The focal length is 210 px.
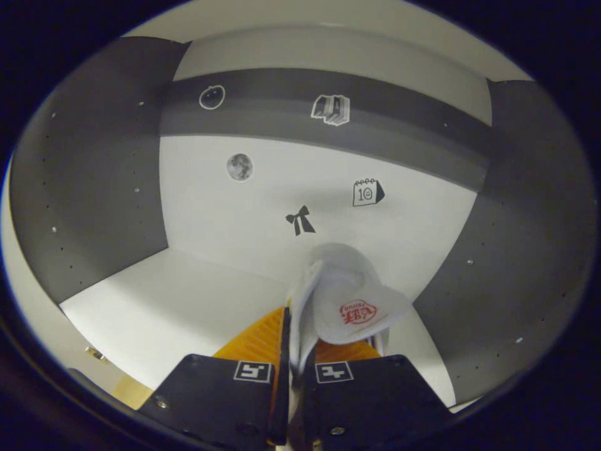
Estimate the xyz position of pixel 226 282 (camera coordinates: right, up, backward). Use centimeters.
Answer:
(-12.1, -10.6, -30.1)

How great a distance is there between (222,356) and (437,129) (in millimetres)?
325

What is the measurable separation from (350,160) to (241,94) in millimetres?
179

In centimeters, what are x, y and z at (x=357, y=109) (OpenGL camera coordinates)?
(7.0, 16.0, -19.9)

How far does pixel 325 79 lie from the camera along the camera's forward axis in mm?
186

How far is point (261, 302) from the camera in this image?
0.888 feet

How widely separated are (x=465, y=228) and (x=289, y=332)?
28.9 cm

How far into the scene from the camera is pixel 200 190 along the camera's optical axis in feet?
0.91

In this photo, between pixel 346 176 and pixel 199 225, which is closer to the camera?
pixel 346 176

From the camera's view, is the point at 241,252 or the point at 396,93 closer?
the point at 396,93

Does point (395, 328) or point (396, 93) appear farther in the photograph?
point (395, 328)

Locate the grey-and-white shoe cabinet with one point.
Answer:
(100, 188)

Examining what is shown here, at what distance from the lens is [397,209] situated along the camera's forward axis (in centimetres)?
24.5

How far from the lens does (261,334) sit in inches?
3.87

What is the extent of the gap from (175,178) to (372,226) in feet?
1.04

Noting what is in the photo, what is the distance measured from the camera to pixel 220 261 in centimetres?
33.7

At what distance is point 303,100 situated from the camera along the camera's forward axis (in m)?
0.20

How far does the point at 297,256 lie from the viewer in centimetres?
30.4
